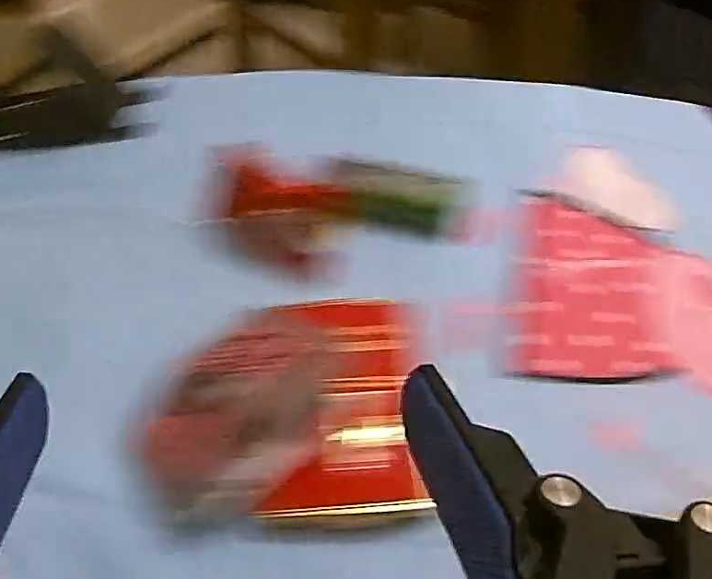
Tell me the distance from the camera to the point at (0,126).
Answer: ~0.343m.
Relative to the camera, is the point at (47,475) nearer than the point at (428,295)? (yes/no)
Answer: Yes.
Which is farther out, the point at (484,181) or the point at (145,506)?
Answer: The point at (484,181).
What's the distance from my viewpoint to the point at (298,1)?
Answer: ~1.635m.
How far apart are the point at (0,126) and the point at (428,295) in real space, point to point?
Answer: ~0.325m.
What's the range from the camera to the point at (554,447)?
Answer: ~0.222m.
